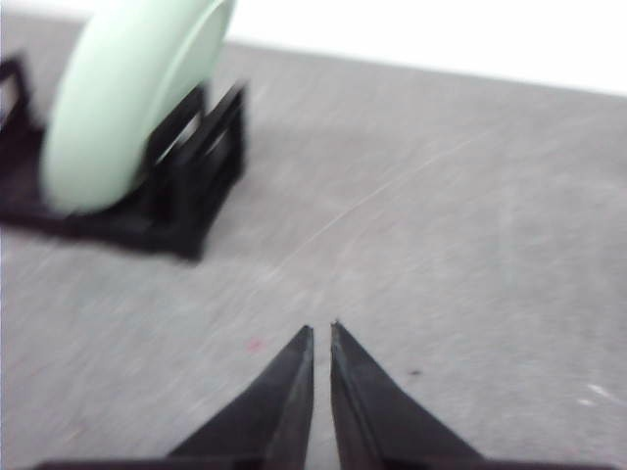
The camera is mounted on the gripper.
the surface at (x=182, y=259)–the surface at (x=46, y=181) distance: 94 millimetres
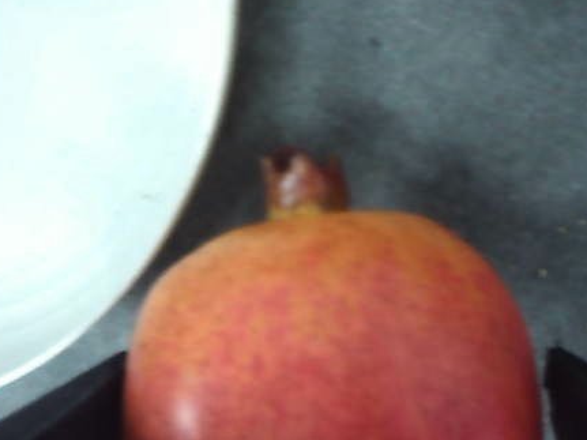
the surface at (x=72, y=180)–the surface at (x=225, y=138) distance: 42 millimetres
